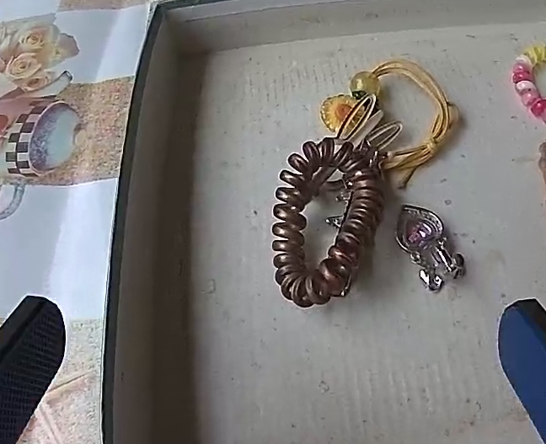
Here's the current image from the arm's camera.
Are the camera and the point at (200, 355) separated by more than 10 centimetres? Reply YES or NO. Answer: YES
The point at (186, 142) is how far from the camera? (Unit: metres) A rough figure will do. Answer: 0.23
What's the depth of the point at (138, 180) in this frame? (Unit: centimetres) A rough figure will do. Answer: 19
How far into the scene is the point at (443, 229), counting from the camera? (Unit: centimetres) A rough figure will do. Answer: 18
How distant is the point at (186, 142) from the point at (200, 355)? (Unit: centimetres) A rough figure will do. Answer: 10
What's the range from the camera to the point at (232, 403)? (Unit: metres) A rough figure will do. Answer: 0.17
